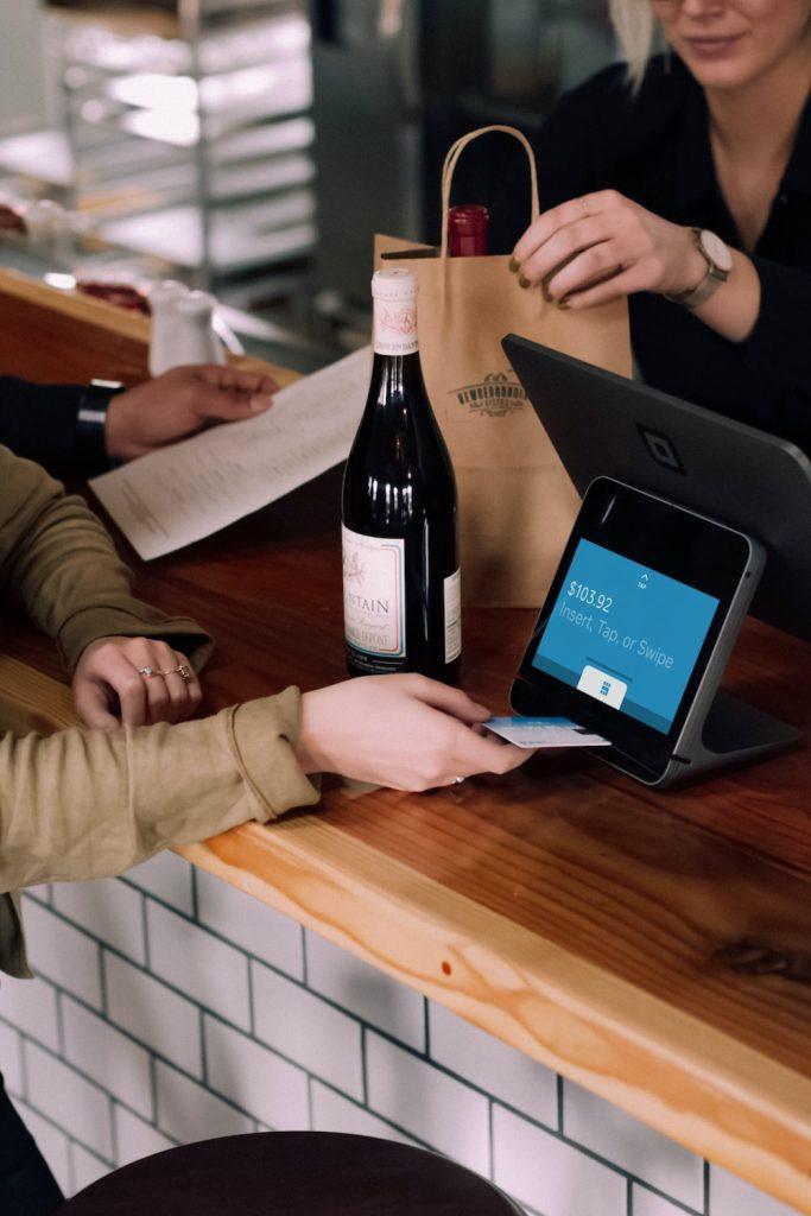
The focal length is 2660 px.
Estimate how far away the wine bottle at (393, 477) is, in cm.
194.2
